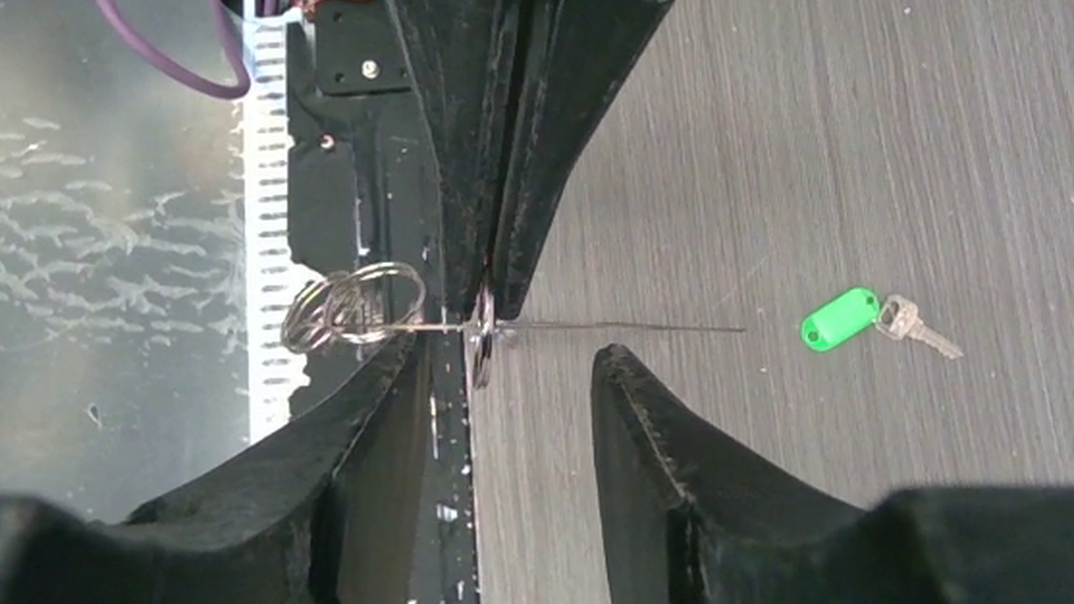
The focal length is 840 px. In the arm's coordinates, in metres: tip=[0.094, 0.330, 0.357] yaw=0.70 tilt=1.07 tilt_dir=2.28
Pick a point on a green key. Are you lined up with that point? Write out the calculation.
Green key: pixel (849, 313)
Where the gripper would land if it went straight down: (529, 396)
Error right in the picture ≈ 0.186 m
Error up in the picture ≈ 0.047 m
Picture right, in the arm's axes = (cos(yaw), sin(yaw)) = (cos(0.70), sin(0.70)) = (0.765, 0.644)
Picture up, in the arm's axes = (-sin(yaw), cos(yaw)) = (-0.644, 0.765)
Move = error right × picture right + error up × picture up = 0.186 × (0.765, 0.644) + 0.047 × (-0.644, 0.765) = (0.112, 0.156) m
Goal = tip + move = (0.094, 0.330) + (0.112, 0.156) = (0.206, 0.486) m
Length of the move = √(0.112² + 0.156²) = 0.192 m
Lined up (within 0.02 m)? 0.192 ≥ 0.02, so no
